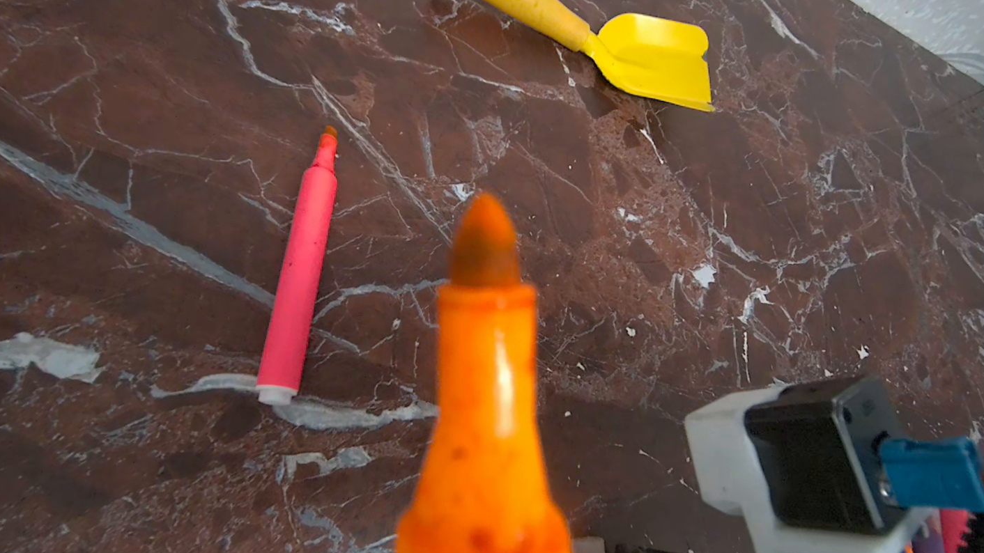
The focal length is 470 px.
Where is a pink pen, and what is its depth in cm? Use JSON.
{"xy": [298, 287], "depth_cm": 19.7}
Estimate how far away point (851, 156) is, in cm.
43.3
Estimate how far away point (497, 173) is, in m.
0.269
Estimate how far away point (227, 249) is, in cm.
20.2
